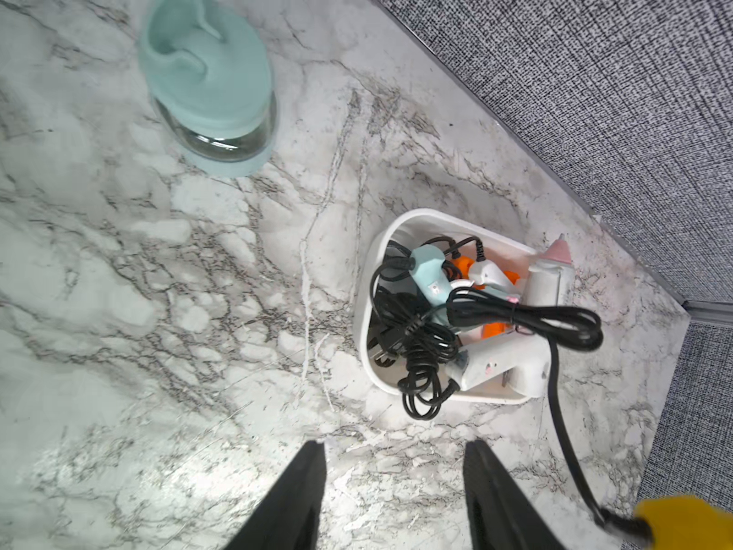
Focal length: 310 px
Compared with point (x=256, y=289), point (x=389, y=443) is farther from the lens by 5.6 cm.
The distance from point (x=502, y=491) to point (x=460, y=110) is 37.5 cm.
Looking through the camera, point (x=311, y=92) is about 29.8 cm away.
